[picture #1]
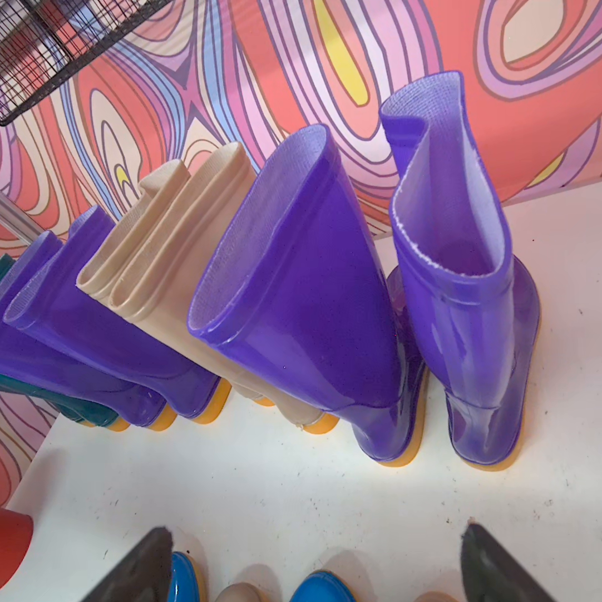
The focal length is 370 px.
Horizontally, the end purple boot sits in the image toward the right.
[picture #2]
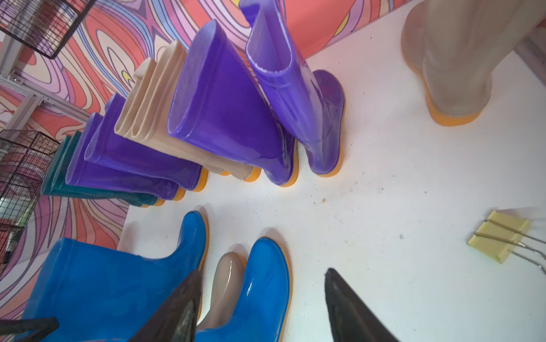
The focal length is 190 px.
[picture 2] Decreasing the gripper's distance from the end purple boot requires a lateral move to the left.
